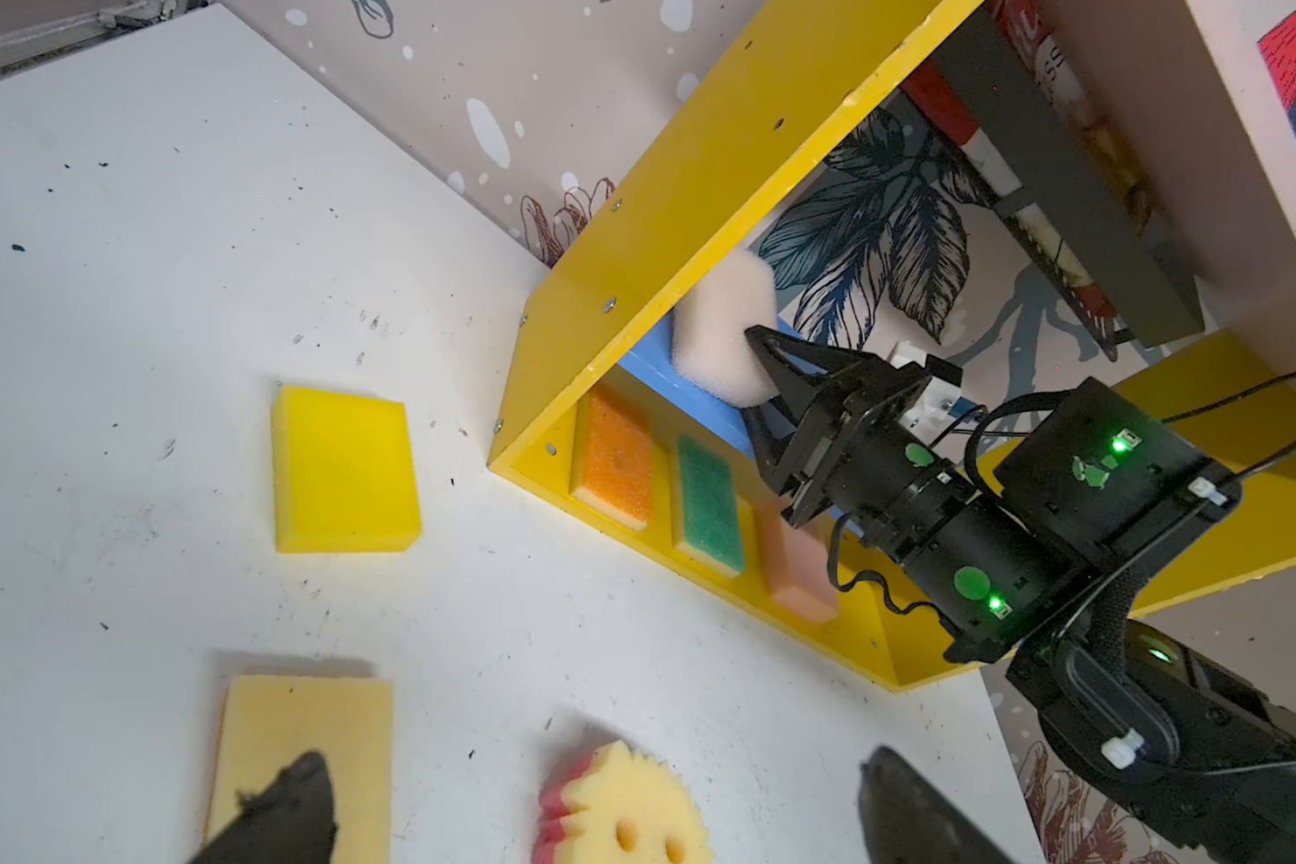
In a horizontally flipped copy of this photo, which side would the bright yellow sponge near (344, 470) be on compared with the round smiley sponge near (623, 860), right or left?
right
With the camera held level facing south, which way from centre lies the bright yellow sponge near (344, 470), west or east?
east
Suppose both were swapped for identical balls at the same spots. Which ball would appear tinier, the orange sponge near (611, 434) or the round smiley sponge near (623, 860)?
the orange sponge
